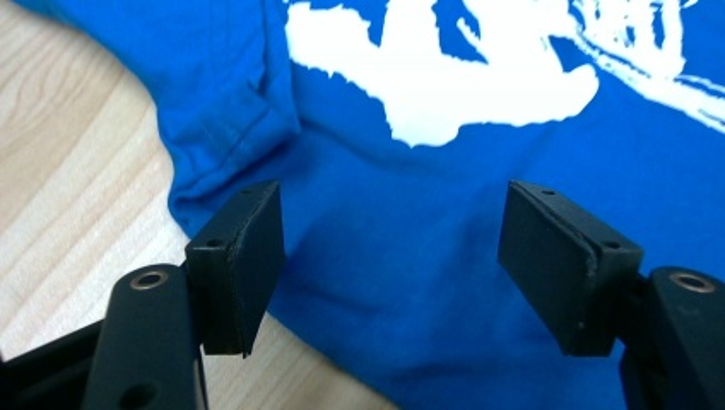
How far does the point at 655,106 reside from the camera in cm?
12.7

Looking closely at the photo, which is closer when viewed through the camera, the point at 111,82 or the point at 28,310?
the point at 28,310

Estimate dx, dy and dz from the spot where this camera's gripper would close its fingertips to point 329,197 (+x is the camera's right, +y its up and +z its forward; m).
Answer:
(-0.020, 0.004, 0.005)

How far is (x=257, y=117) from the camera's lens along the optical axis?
12.5cm

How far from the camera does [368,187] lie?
4.64 inches

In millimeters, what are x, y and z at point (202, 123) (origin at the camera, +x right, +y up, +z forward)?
(-54, 27, 125)

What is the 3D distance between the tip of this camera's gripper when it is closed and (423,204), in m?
0.010

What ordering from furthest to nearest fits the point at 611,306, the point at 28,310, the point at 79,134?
the point at 79,134 > the point at 28,310 > the point at 611,306

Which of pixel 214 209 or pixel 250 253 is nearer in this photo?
pixel 250 253

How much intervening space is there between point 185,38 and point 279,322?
0.109 meters

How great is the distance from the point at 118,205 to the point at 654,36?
0.652ft

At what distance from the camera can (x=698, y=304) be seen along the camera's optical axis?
58mm

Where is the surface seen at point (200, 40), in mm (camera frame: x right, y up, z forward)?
(-60, 62, 137)

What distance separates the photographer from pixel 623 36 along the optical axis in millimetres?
138

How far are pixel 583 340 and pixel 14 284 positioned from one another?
5.97 inches

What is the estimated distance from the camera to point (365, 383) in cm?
10.0

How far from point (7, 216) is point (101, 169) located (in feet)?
0.101

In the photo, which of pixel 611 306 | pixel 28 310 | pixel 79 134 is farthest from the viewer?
pixel 79 134

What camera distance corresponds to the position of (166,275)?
0.221ft

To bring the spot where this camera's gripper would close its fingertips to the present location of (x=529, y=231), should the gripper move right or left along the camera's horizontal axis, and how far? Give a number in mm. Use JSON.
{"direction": "right", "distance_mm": 28}

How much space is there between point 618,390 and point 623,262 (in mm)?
39

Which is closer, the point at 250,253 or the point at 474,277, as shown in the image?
the point at 250,253

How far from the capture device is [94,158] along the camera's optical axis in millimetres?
124

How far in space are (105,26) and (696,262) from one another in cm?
21.3

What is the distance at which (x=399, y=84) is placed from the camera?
131mm

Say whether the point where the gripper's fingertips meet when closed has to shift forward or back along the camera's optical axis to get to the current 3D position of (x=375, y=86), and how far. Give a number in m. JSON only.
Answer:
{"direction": "forward", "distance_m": 0.019}

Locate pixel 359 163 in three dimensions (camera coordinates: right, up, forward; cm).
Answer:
(-0.1, 1.4, 12.1)
